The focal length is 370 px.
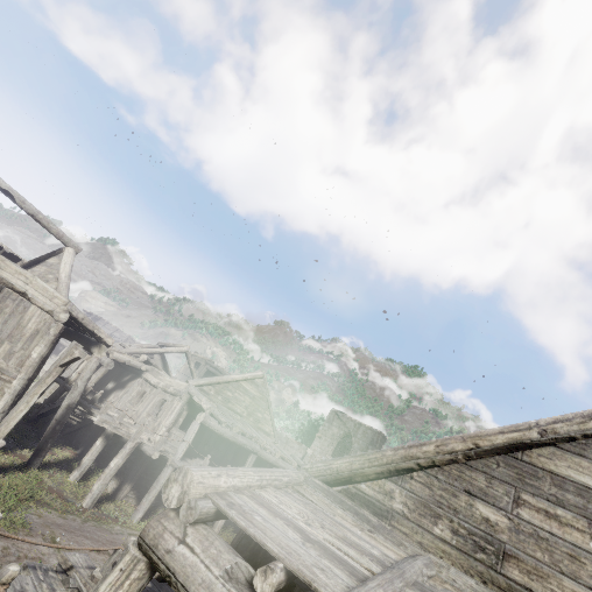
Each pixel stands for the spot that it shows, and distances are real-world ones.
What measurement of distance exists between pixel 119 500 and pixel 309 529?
1665 centimetres

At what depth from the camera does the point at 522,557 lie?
4155 mm

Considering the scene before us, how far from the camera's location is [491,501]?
4644 millimetres

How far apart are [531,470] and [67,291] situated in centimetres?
1685

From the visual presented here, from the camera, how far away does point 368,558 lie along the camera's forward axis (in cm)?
386

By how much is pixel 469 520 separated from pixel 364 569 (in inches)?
75.2

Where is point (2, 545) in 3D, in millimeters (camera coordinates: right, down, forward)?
(-6990, 6064, 9107)

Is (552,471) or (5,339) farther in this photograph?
(5,339)

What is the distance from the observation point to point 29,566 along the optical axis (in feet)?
19.6

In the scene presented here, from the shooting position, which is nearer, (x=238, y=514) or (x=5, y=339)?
(x=238, y=514)

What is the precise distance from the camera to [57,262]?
18576 millimetres

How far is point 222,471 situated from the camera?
4.47 metres

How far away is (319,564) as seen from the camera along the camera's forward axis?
3419mm

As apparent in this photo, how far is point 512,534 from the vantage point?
4.34 meters

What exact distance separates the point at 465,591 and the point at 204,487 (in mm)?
3256

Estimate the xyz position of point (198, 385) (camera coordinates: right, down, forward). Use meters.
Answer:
(-5.20, 4.99, 20.46)

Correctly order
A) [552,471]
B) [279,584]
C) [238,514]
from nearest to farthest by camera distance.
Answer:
[279,584] < [238,514] < [552,471]

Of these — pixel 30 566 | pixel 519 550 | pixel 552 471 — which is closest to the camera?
pixel 519 550

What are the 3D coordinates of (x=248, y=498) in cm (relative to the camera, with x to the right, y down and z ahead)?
(-56, 249, 443)

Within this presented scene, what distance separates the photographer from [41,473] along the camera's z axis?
1472 centimetres

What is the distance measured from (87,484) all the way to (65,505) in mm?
3895

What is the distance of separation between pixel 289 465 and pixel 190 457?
21.0ft

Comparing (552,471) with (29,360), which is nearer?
(552,471)
